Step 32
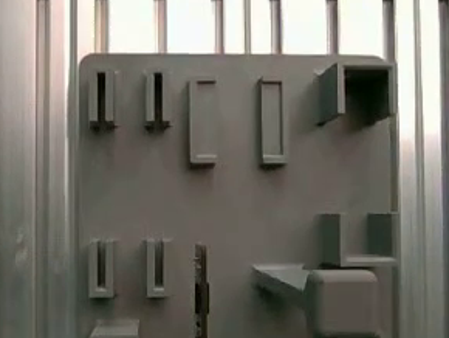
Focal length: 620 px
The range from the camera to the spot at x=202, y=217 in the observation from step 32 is 40.6 cm.
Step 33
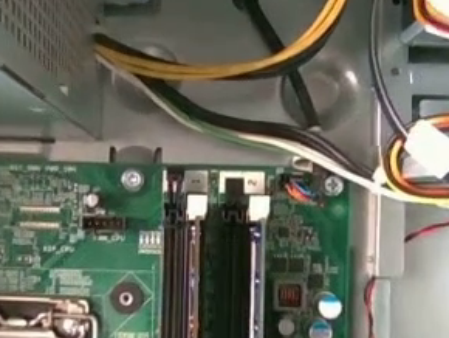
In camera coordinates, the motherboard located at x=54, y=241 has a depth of 22.0 cm.
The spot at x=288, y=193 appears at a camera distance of 22.3 cm.
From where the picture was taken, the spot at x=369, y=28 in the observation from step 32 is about 44.0 cm away.
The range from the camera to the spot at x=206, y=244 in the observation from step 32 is 40.5 cm.
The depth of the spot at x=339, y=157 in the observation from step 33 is 21.9 cm.
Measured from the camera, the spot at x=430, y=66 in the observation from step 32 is 44.3 cm away.
